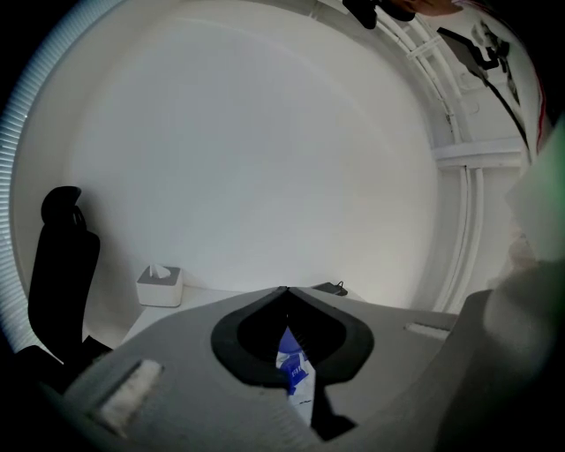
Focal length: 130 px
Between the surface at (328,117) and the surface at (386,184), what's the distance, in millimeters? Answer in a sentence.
The distance of the surface at (328,117) from the surface at (386,184) is about 449 millimeters.
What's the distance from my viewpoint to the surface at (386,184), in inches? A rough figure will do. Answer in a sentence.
Seen from the camera, the surface at (386,184) lies at a depth of 23 inches.
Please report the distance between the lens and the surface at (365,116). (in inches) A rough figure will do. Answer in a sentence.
Measured from the camera, the surface at (365,116) is 20 inches away.
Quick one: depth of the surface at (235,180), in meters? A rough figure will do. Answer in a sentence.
The surface at (235,180) lies at roughly 0.40 meters from the camera.
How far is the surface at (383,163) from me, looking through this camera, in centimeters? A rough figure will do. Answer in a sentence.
Relative to the camera, the surface at (383,163) sits at a depth of 57 centimeters.
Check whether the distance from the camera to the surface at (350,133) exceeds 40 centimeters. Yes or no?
Yes
